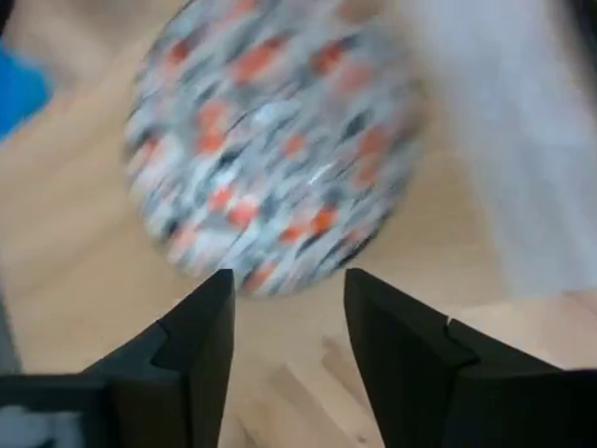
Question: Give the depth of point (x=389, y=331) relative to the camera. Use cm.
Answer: 8.2 centimeters

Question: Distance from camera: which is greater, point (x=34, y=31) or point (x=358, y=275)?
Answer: Point (x=34, y=31)

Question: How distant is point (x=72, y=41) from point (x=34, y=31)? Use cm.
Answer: 7.6 centimeters

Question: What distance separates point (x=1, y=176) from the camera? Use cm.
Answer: 30.5 centimeters

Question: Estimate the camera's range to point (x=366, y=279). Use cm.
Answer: 9.9 centimeters

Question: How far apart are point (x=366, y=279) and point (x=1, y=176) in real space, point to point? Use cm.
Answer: 33.3 centimeters

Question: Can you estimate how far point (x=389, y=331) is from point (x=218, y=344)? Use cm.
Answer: 3.4 centimeters

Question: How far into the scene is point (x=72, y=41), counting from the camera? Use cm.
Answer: 46.0 centimeters

